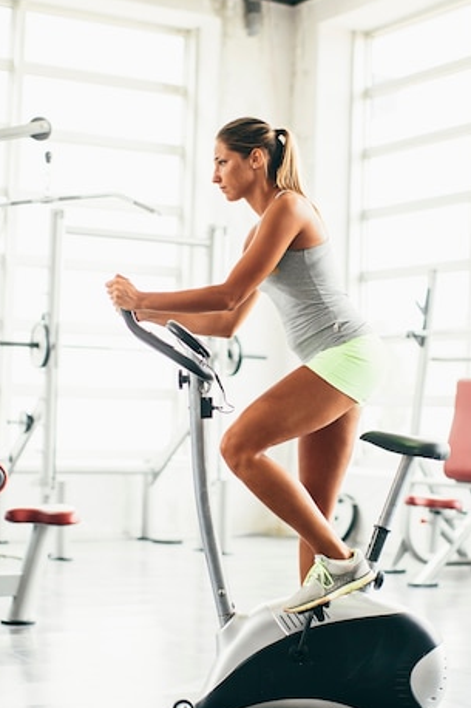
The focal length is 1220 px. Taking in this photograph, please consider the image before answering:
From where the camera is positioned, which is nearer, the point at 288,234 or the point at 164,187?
the point at 288,234

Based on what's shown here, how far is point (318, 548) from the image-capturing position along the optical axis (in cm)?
294

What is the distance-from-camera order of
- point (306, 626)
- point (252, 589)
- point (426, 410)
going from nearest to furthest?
point (306, 626), point (252, 589), point (426, 410)

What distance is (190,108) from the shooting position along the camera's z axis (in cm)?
889

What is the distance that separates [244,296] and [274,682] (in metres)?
0.93

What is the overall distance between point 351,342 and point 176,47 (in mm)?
6385

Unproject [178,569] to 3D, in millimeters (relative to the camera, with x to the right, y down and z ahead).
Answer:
(-305, 1151, 6489)

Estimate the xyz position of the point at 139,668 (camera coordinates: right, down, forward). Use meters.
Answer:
(-0.30, 1.00, 3.85)

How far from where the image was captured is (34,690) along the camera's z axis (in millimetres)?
3503

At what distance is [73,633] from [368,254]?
5041 mm

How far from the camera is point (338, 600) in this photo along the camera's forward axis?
296 centimetres

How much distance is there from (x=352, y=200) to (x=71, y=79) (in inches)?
86.4

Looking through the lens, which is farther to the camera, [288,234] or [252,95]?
[252,95]

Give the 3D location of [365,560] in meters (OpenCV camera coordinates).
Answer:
(0.32, 0.51, 3.00)

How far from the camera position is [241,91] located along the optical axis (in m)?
8.86

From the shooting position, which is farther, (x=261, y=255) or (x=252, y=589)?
(x=252, y=589)

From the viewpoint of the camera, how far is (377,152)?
348 inches

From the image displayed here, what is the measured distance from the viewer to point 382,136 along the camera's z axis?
8873 millimetres

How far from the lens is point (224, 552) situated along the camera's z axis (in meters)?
7.52

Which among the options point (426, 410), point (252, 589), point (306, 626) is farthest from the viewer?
point (426, 410)

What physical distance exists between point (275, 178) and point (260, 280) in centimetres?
33

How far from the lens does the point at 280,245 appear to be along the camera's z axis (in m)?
2.96

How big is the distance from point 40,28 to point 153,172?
1.26 m
